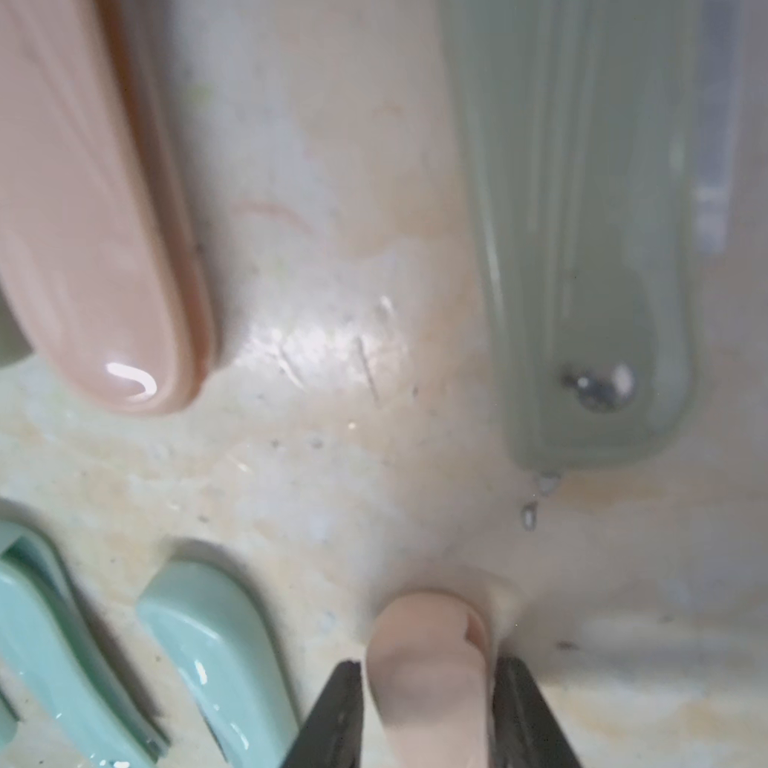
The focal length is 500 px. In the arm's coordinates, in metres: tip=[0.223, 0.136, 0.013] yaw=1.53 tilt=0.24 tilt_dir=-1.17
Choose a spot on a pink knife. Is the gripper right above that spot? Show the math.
Pink knife: at (414, 630)
Where the gripper would land: (436, 670)
Offset right in the image ≈ -0.004 m
Offset up in the image ≈ 0.014 m
Image right, in the arm's axes = (cos(yaw), sin(yaw)) = (cos(1.53), sin(1.53)) = (0.041, 0.999)
Image up, in the arm's axes = (-sin(yaw), cos(yaw)) = (-0.999, 0.041)
Move = offset right · image right + offset up · image up = -0.004 · (0.041, 0.999) + 0.014 · (-0.999, 0.041) = (-0.014, -0.003) m
Target = tip + move = (0.223, 0.136) + (-0.014, -0.003) = (0.209, 0.133) m
Length of the move = √((-0.014)² + (-0.003)²) = 0.014 m
Lined up (within 0.02 m)? 0.014 < 0.02, so yes
